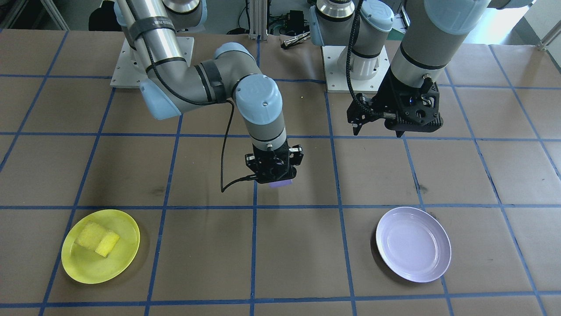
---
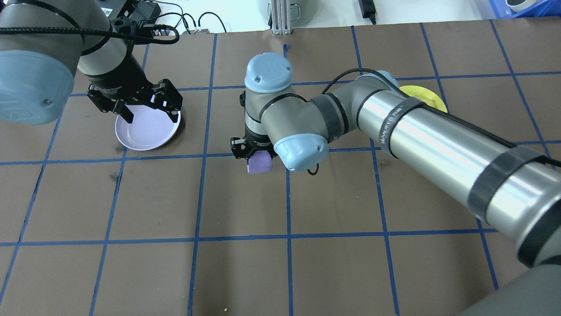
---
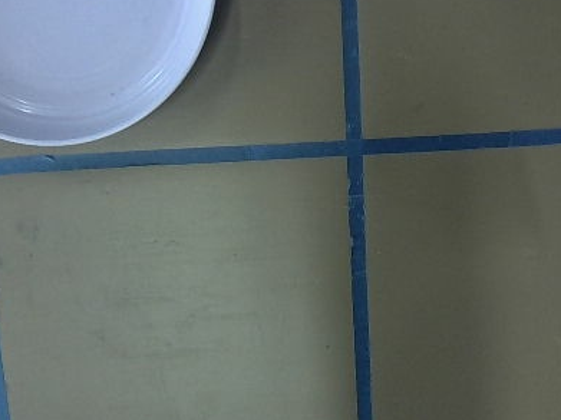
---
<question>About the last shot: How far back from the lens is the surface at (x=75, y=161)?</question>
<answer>That's 42.4 cm.</answer>
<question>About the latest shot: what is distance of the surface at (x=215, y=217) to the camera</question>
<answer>Close to 42.6 cm.</answer>
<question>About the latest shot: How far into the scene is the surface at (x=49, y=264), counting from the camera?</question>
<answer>Roughly 43.6 cm from the viewpoint.</answer>
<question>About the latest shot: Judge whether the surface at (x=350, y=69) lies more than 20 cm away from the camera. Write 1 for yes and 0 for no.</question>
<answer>1</answer>
